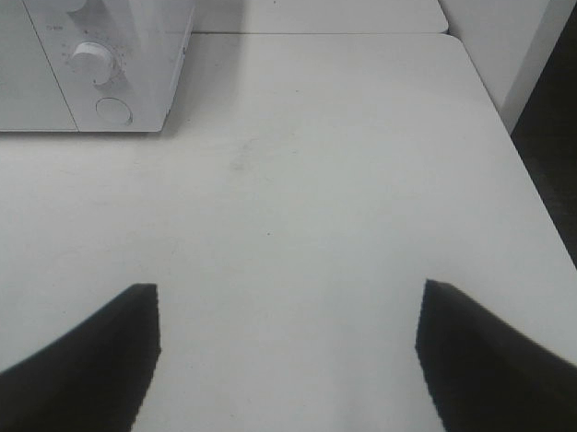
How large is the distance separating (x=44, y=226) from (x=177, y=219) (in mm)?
126

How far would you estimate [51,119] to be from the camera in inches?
19.72

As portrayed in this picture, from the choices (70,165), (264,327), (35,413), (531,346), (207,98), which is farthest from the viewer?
(207,98)

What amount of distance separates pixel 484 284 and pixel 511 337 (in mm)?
353

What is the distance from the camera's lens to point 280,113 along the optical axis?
56.4cm

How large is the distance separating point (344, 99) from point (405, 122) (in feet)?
0.273

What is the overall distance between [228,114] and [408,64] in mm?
270

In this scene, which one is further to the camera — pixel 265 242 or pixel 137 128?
pixel 137 128

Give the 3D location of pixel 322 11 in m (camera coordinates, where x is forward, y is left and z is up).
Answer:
(0.726, -0.054, 0.327)

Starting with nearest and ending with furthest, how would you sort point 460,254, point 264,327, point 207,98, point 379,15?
point 264,327
point 460,254
point 207,98
point 379,15

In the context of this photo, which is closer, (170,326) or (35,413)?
(35,413)

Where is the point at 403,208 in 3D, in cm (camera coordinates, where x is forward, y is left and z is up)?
(47.1, -11.7, 0.8)

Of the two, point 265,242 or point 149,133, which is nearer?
point 265,242

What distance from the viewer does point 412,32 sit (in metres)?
0.691

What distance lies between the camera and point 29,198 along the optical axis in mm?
473

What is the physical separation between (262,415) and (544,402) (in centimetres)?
30.4

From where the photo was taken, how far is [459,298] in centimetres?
10.6

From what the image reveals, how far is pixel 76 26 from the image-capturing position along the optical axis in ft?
1.365

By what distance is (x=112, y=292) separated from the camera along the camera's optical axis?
406mm

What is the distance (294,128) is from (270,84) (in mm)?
93

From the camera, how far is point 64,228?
44.8 centimetres

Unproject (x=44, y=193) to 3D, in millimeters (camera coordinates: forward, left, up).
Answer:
(477, 250, 23)

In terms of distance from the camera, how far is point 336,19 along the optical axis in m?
0.710
